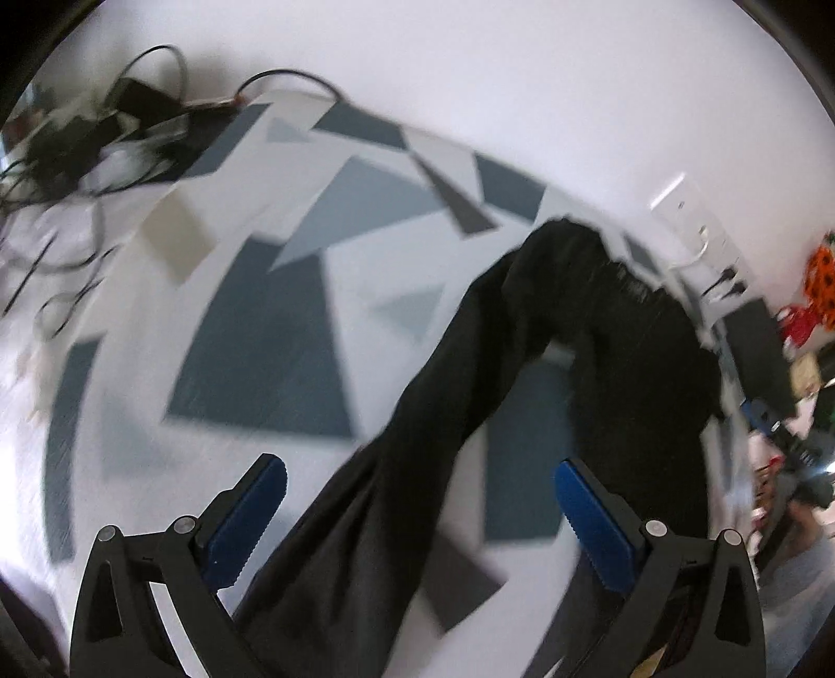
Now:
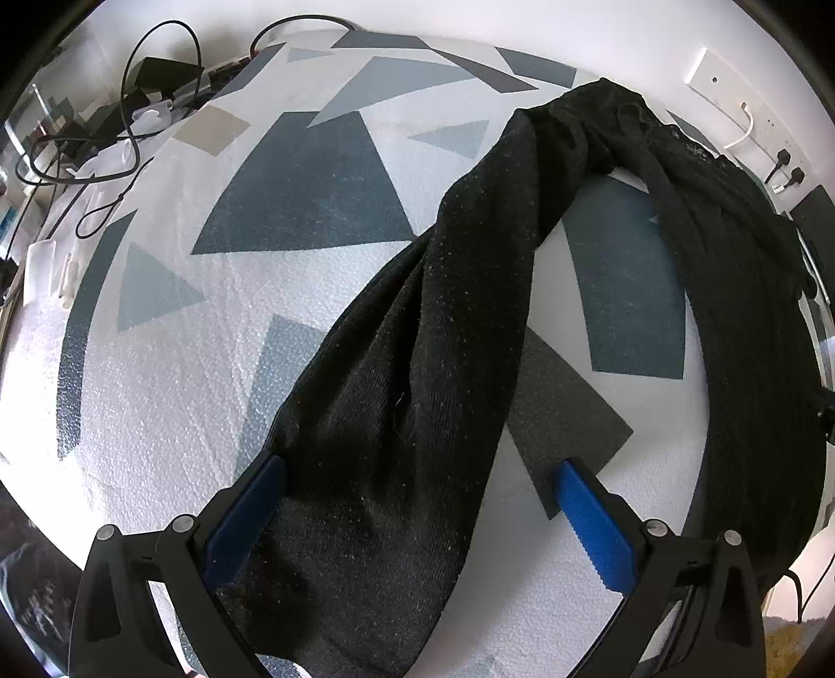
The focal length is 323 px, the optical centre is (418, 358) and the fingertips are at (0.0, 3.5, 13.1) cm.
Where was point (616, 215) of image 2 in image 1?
[536, 401]
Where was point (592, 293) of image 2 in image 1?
[495, 482]
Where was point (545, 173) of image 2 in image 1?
[481, 377]
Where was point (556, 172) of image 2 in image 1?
[491, 378]
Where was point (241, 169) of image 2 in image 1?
[204, 319]
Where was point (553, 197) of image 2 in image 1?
[483, 404]
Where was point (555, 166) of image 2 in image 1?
[491, 369]
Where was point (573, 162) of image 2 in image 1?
[509, 361]
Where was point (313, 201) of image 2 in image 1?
[276, 382]
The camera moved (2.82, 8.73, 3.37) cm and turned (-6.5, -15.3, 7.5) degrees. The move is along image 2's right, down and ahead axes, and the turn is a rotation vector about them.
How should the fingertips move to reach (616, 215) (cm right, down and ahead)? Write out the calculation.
Same point in image 1: (536, 401)
Lens distortion: too large to triangulate
Depth: about 16.1 cm
Right of the camera: about 12.6 cm
Down from the camera: about -9.1 cm
From the fingertips = (right, down, depth) - fingertips = (12.6, -9.1, 16.1) - (0.0, 3.5, 13.1) = (12.6, -12.6, 3.0) cm
Between the fingers? no
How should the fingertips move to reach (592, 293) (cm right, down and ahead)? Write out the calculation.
Same point in image 1: (495, 482)
Lens distortion: too large to triangulate
Depth: about 14.2 cm
Right of the camera: about 8.7 cm
Down from the camera: about -3.2 cm
From the fingertips = (right, down, depth) - fingertips = (8.7, -3.2, 14.2) - (0.0, 3.5, 13.1) = (8.7, -6.7, 1.1) cm
Between the fingers? no
